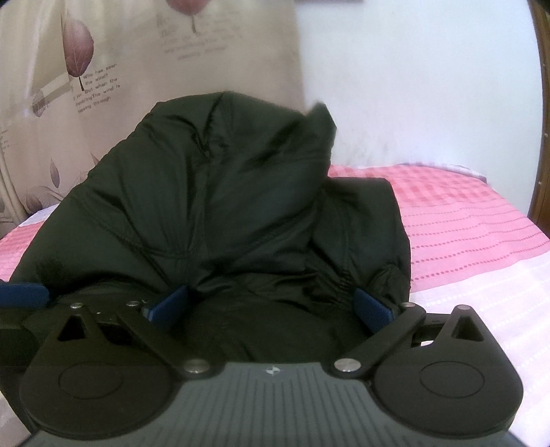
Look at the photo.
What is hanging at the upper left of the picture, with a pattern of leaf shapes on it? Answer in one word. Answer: Curtain
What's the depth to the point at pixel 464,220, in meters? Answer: 0.225m.
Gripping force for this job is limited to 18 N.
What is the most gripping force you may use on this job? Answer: 18 N
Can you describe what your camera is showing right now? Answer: A crumpled black piece of fabric lies on a pink and white surface close to your black gripper, with a patterned curtain and a pale wall behind it.
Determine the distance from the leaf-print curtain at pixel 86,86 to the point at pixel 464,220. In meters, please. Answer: 0.663m.
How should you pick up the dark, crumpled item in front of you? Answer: Pinch a raised fold firmly between your fingers and lift slowly so it doesn't slip or snag.
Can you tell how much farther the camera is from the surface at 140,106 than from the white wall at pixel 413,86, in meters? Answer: 0.073m.
